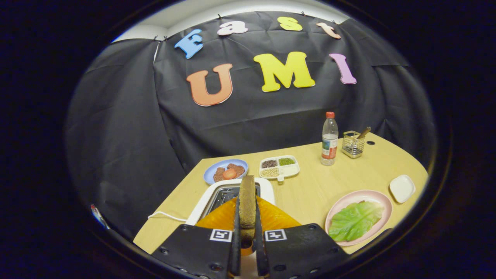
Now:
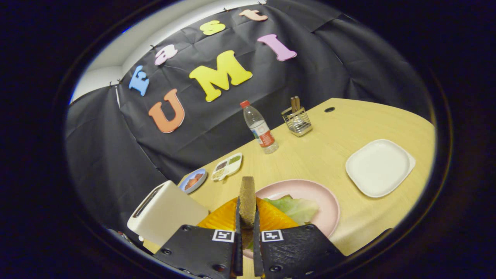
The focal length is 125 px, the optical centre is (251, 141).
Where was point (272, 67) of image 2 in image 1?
[334, 85]
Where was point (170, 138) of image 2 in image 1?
[202, 112]
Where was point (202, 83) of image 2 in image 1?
[265, 71]
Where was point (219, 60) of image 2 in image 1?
[289, 57]
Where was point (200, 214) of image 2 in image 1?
hidden
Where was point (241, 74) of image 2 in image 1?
[306, 79]
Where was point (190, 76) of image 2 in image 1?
[255, 58]
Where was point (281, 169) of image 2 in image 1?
[344, 181]
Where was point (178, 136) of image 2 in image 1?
[212, 114]
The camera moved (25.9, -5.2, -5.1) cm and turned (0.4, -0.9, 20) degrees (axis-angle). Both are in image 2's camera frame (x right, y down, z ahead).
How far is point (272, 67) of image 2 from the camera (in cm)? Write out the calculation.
Same point in image 1: (334, 85)
Lens distortion: too large to triangulate
Estimated depth ≈ 69.5 cm
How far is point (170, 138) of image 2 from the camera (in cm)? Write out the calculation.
Same point in image 1: (202, 112)
Lens distortion: too large to triangulate
Estimated depth ≈ 80.5 cm
